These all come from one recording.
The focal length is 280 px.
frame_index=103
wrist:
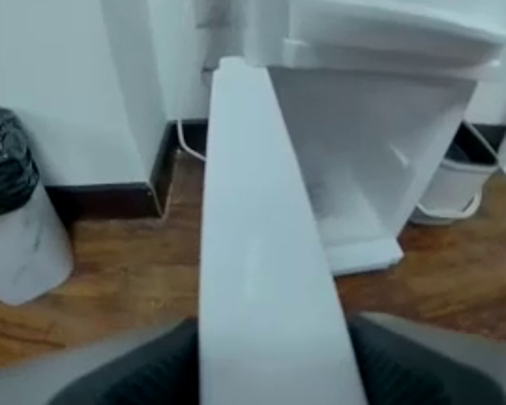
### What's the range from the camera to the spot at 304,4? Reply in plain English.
Around 16.9 centimeters.

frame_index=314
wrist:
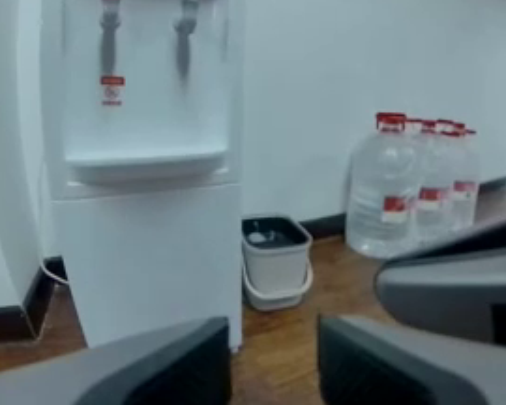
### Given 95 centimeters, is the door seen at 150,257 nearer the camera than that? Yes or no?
yes

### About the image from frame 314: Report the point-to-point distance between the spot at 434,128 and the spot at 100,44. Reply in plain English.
Looks like 118.1 centimeters.

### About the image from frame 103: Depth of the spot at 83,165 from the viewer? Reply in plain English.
Roughly 46.0 centimeters.

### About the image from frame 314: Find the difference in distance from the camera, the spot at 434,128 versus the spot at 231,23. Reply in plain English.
by 63.9 centimeters

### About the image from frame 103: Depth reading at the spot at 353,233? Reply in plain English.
Close to 47.2 centimeters.

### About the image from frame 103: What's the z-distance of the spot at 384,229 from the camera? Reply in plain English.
About 47.5 centimeters.

